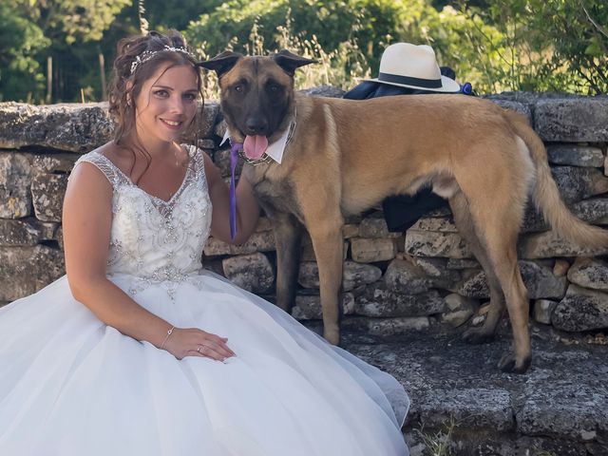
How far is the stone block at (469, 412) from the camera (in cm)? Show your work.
Endpoints: (414, 408), (512, 408)
Physical size ~ 38.2 cm
Size in the image = 512 - 414 = 98 px
Focal length ~ 790 px
Depth = focal length * physical size / size in the image = 790 * 38.2 / 98 = 307.9 cm
